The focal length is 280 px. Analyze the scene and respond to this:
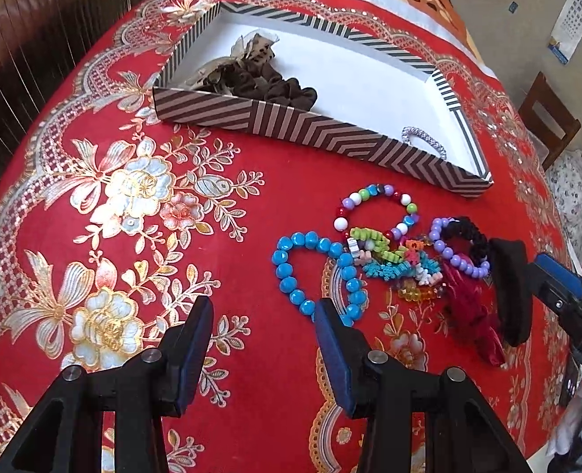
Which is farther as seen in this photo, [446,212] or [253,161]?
[446,212]

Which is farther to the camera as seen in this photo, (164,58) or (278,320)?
(164,58)

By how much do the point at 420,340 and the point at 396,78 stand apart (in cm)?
33.5

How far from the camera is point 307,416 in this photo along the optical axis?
14.3cm

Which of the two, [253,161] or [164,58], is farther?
[164,58]

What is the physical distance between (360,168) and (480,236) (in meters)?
0.133

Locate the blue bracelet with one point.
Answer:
[311,269]

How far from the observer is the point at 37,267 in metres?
0.130

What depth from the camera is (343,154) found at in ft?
0.751

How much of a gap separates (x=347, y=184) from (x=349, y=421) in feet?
0.576

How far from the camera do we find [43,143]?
162mm

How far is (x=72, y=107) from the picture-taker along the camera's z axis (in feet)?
0.605

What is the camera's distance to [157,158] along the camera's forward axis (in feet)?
0.605

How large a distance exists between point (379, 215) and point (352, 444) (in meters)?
0.170

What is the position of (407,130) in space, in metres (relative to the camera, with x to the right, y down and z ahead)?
(0.125, -0.111, 0.259)

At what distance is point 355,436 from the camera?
0.470ft

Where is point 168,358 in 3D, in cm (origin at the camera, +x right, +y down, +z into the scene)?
(-3.7, 3.8, 7.3)

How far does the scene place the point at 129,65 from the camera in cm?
22.2
